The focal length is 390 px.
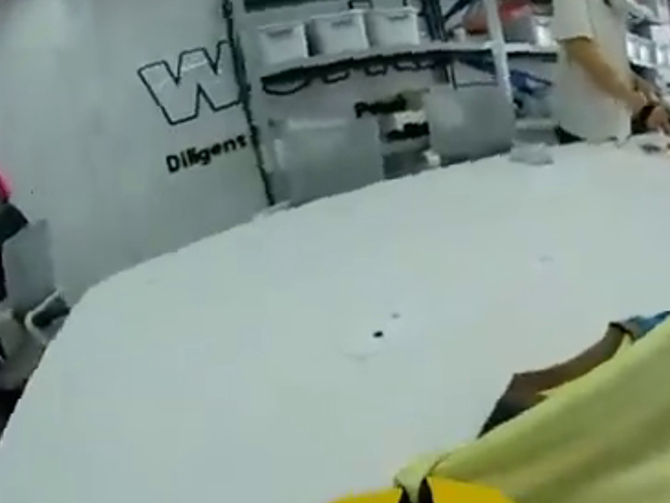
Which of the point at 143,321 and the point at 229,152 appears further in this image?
the point at 229,152

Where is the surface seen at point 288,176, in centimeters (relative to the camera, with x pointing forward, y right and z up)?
(186.3, -23.0, 36.6)

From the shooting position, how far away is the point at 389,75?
2584 mm

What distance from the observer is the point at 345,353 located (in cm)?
32.8

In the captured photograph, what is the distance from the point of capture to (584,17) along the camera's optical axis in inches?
36.11

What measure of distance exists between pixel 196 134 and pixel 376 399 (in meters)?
2.37

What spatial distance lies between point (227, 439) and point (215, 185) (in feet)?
7.56

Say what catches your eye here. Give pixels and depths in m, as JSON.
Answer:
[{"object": "person", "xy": [601, 28], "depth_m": 0.932}, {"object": "brown template", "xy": [577, 366], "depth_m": 0.230}, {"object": "white table", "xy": [273, 346], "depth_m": 0.366}]

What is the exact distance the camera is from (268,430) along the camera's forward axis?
10.18 inches

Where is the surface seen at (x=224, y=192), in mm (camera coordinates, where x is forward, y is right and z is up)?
(2414, -711, 385)

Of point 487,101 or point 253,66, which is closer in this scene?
point 253,66

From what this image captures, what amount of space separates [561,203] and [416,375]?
0.46 meters

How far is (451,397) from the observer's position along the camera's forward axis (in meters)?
0.25

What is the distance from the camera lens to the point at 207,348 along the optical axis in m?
0.39

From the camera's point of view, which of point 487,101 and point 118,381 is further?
point 487,101

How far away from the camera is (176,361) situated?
38.2cm

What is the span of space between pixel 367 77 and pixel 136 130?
61.25 inches

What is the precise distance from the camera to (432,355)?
0.973 ft
